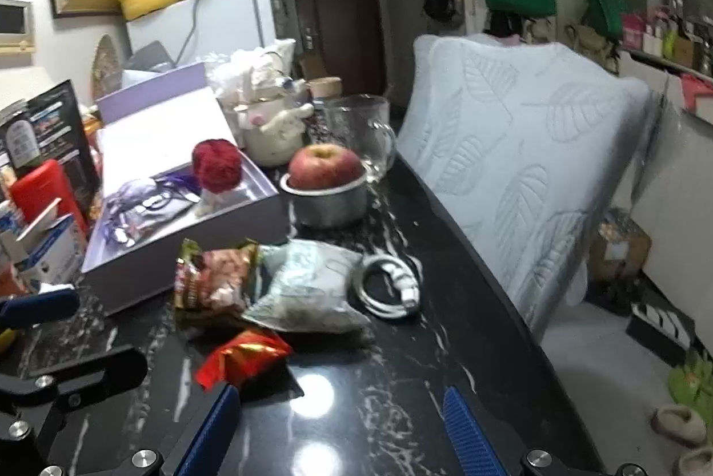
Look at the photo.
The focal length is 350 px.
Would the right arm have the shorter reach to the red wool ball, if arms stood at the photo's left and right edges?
No.
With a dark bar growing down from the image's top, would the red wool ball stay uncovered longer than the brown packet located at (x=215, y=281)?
No.
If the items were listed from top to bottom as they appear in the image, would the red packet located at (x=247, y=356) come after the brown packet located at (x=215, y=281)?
Yes.
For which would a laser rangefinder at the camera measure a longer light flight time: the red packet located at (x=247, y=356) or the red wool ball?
The red wool ball.
